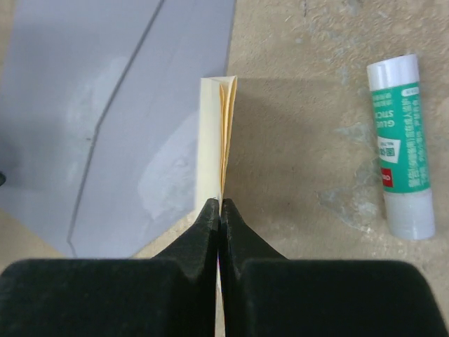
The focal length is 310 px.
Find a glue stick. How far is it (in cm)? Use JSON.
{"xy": [393, 77], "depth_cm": 12.9}
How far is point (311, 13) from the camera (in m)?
0.149
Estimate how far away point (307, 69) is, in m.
0.155
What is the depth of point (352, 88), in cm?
15.1
